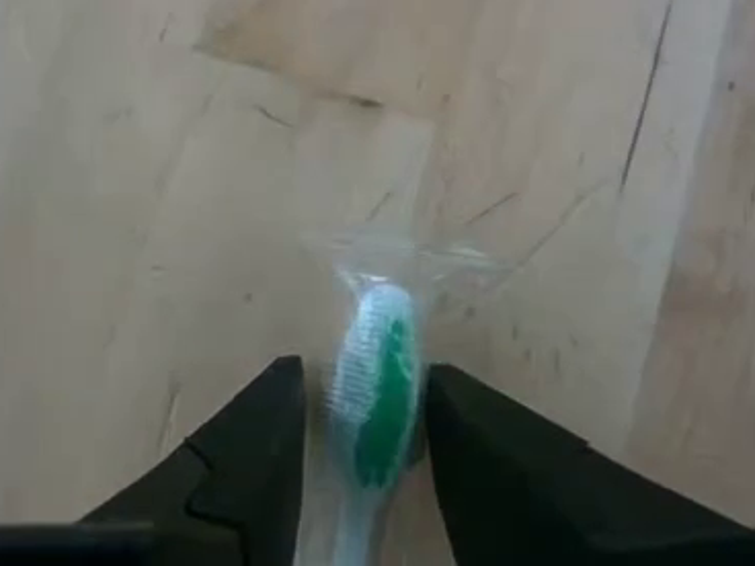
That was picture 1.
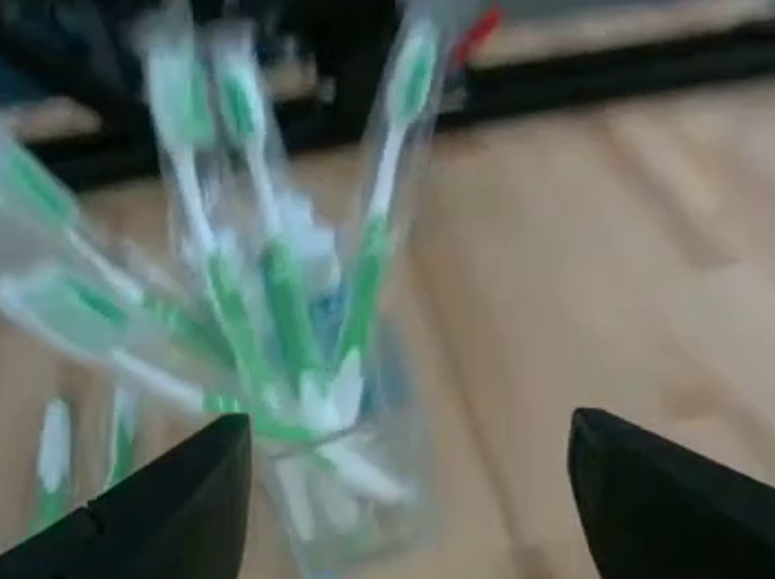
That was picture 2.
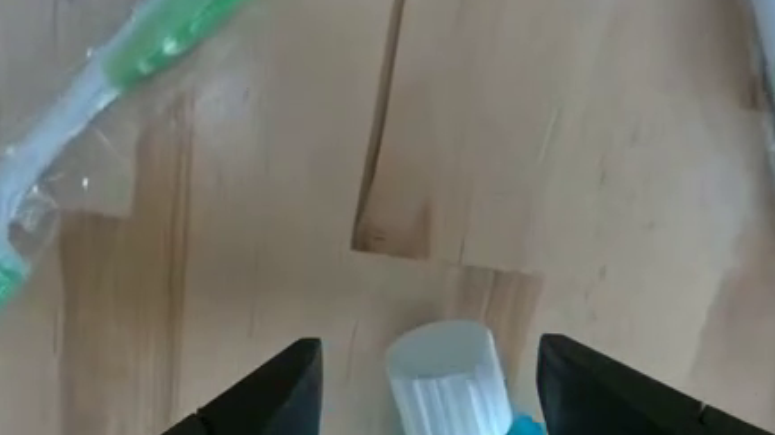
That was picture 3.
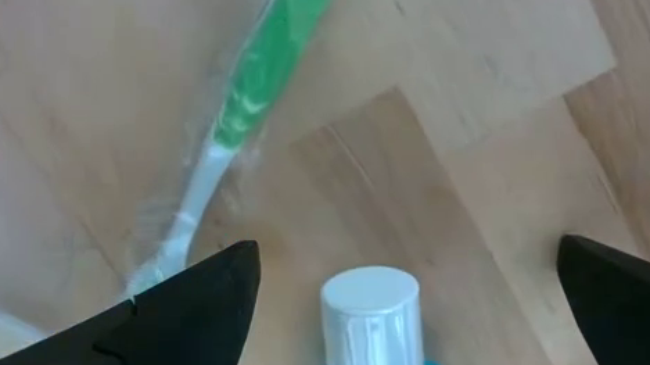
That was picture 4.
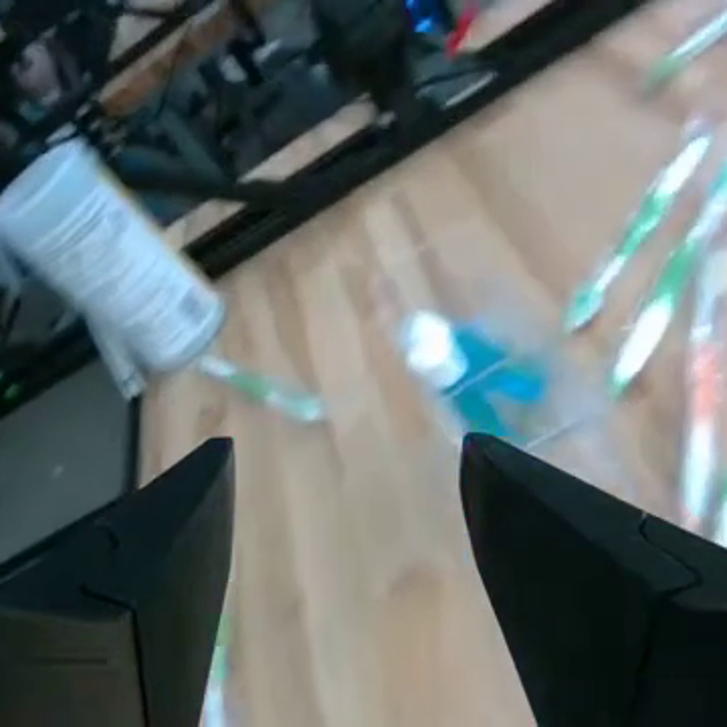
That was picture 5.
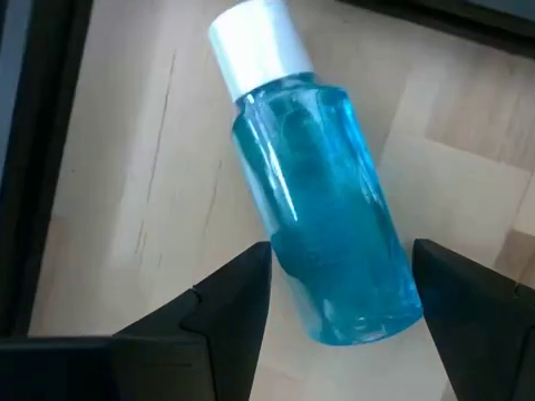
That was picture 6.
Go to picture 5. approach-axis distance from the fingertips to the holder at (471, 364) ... 24.5 cm
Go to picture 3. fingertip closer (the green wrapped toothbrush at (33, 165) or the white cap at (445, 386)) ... The white cap
